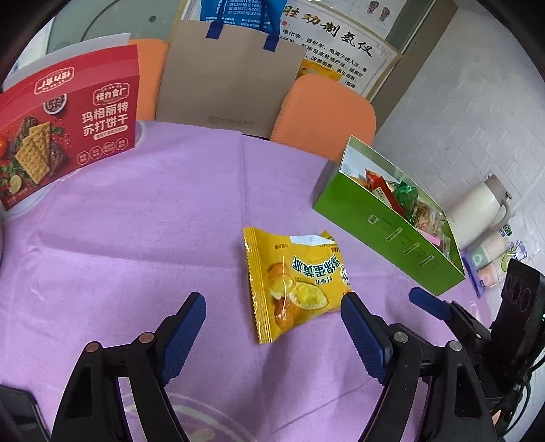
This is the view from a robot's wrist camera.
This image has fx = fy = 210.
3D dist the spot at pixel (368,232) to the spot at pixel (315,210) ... 8 cm.
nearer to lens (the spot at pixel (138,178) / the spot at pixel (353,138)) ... The spot at pixel (138,178).
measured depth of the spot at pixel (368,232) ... 27 cm.
